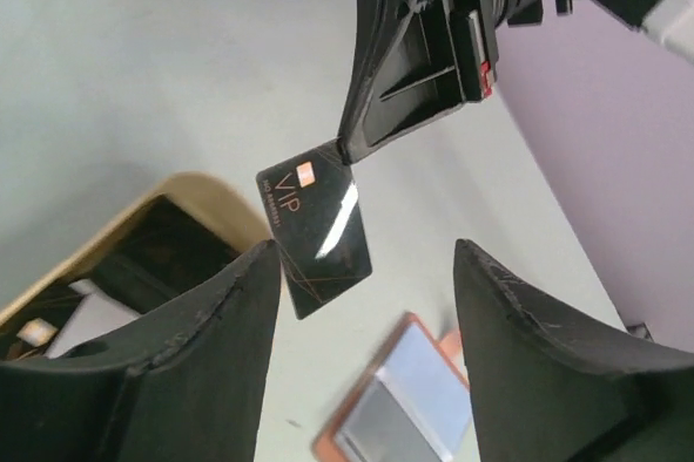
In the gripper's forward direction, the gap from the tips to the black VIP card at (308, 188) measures eight centimetres.
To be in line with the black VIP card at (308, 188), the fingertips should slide three centimetres left.
